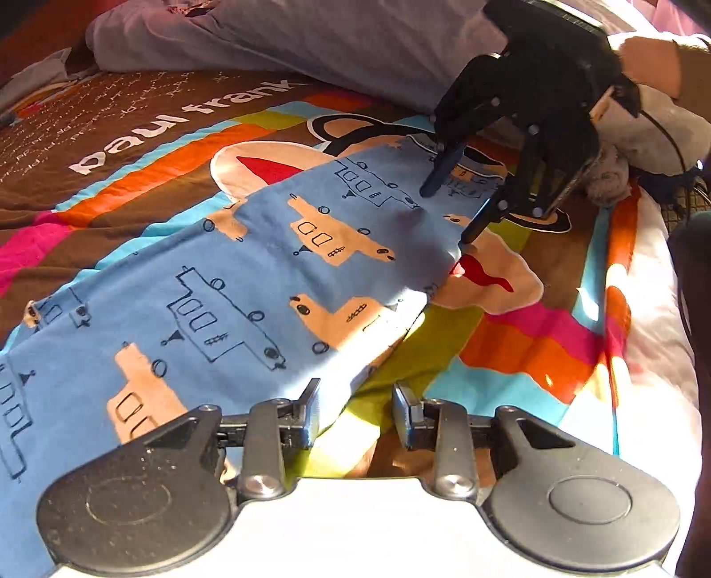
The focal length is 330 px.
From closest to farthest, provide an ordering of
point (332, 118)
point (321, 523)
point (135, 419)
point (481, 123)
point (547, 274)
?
point (321, 523) → point (135, 419) → point (481, 123) → point (547, 274) → point (332, 118)

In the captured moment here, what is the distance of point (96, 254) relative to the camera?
205mm

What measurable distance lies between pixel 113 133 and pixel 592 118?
0.570 meters

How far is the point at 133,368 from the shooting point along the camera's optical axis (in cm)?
15.0

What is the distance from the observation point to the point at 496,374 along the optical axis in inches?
7.03

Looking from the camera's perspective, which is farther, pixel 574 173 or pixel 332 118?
pixel 332 118

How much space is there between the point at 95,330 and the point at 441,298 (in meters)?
0.232

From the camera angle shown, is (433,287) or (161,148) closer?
(433,287)

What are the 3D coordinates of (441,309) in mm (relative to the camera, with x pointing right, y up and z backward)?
(54, 0, -213)

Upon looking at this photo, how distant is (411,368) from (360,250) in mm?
101

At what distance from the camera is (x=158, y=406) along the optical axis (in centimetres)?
14.1

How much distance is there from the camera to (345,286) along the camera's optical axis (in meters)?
0.217

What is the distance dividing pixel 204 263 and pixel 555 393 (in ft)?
0.796

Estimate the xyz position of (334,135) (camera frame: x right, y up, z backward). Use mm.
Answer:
(-31, 214, -367)

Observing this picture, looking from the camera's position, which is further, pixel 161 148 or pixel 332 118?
pixel 332 118

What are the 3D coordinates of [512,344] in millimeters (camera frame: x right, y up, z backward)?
(97, -23, -194)

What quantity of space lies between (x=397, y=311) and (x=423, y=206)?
0.137 metres

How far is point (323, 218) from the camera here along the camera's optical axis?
0.850 ft

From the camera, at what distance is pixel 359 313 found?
20.2cm

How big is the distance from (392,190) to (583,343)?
217mm

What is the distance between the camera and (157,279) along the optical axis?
194 mm

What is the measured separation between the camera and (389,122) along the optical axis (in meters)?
0.420

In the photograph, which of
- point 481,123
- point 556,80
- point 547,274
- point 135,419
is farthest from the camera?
point 547,274
